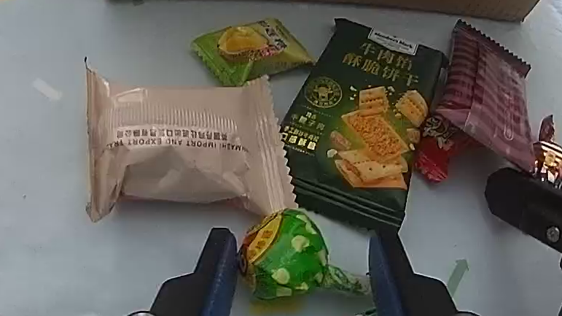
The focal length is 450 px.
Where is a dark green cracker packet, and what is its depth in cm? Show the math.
Pixel: (353, 122)
Opposite edges: (291, 106), (418, 140)
Size in the image = sqrt((418 - 291)^2 + (140 - 106)^2) = 131 px
Actual size: about 4.6 cm
Distance = focal length * actual size / size in the image = 450 * 4.6 / 131 = 15.8 cm
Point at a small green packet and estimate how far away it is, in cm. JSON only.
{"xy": [236, 53], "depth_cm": 16.2}
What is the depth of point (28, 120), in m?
0.138
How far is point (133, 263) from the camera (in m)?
0.122
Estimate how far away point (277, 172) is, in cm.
13.7
